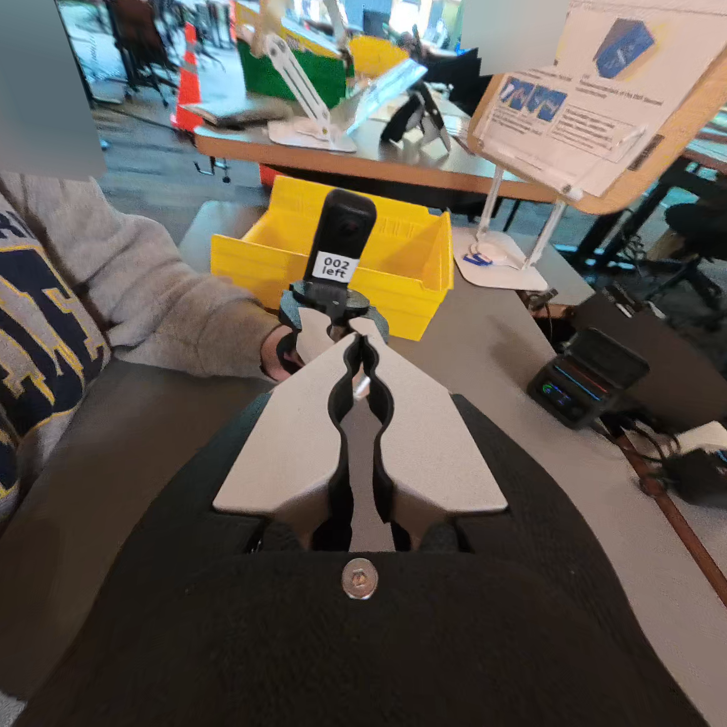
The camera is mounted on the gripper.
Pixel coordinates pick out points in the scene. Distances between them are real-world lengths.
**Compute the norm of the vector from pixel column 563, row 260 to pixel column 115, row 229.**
Roughly 0.778 meters in a straight line.

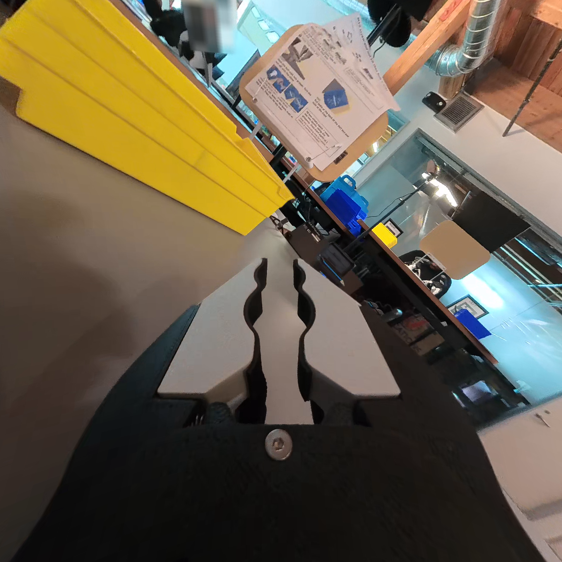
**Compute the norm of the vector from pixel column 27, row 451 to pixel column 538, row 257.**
Roughly 4.425 meters in a straight line.

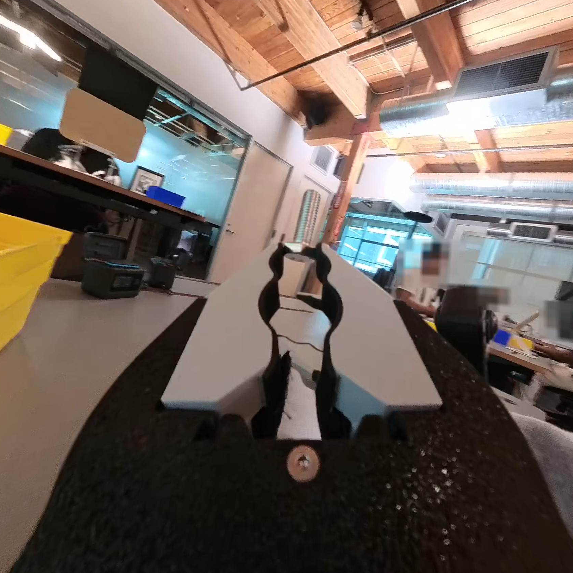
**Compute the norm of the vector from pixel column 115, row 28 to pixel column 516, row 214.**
Roughly 6.214 meters in a straight line.

